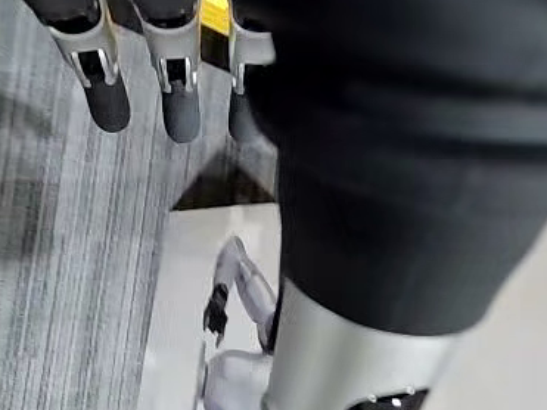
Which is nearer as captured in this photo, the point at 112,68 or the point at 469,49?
the point at 469,49

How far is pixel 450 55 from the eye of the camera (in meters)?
0.052

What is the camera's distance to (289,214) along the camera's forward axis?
7.4 centimetres

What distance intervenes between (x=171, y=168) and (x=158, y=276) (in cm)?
16.9

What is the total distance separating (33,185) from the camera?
575mm

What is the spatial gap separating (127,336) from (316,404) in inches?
24.06

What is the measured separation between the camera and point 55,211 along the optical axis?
0.588 m

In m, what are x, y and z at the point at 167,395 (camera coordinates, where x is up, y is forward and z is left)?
(-0.253, 0.561, 0.140)

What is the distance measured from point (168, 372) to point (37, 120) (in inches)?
15.02

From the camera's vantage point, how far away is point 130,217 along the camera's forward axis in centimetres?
64.5

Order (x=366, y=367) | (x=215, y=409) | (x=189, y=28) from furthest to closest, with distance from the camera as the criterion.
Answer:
(x=215, y=409), (x=189, y=28), (x=366, y=367)

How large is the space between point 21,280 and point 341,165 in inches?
24.26

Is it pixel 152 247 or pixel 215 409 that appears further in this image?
pixel 152 247

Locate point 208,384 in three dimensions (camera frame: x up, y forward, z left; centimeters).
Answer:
(-20.4, 48.8, 7.3)

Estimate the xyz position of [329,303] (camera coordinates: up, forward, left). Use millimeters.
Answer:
(-16, 74, -10)

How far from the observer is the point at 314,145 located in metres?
0.062

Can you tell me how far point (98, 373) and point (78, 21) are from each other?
0.603m

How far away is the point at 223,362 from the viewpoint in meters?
0.471

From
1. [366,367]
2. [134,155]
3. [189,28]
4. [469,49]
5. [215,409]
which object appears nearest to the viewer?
[469,49]

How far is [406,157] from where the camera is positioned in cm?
5.7

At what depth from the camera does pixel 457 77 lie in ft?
0.175

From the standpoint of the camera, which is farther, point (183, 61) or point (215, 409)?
point (215, 409)

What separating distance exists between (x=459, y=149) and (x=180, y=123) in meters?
0.156
